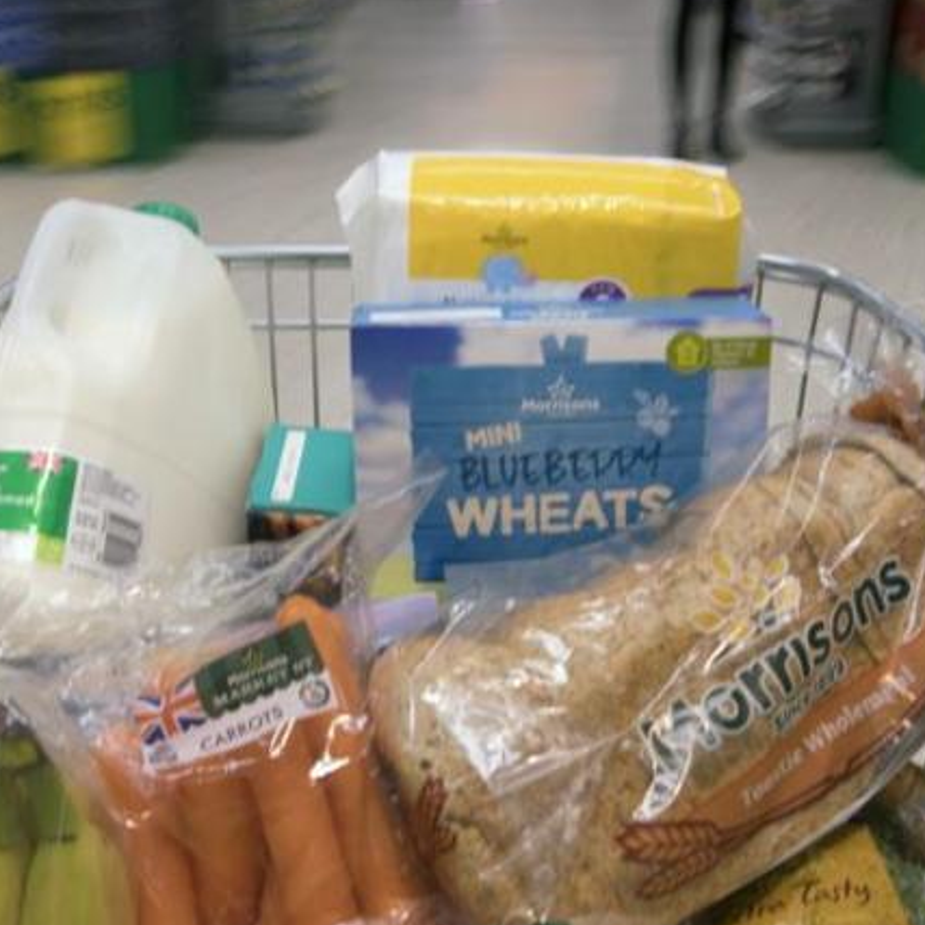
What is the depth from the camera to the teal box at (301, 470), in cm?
86.6
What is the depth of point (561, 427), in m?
0.768
